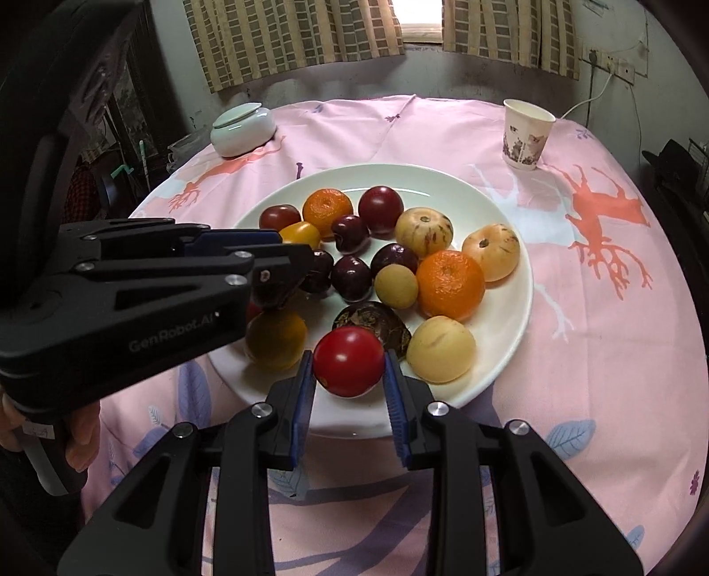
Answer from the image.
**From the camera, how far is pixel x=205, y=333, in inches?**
Maybe 2.6 in.

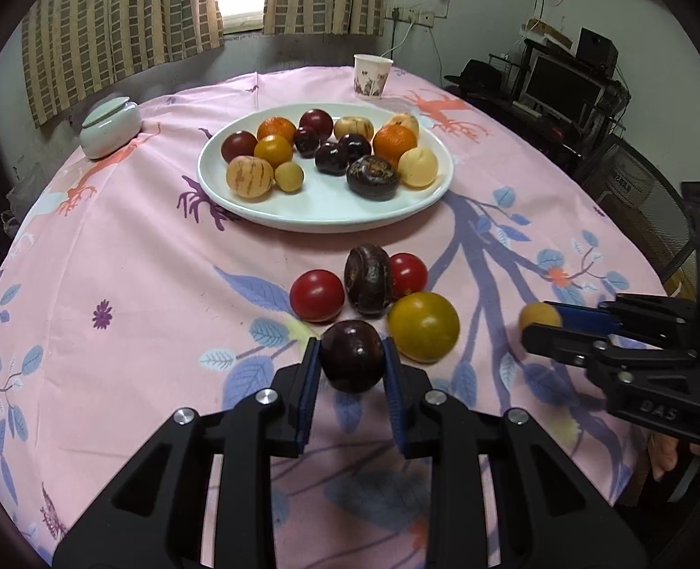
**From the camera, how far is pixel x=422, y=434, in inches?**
Maybe 2.7 in.

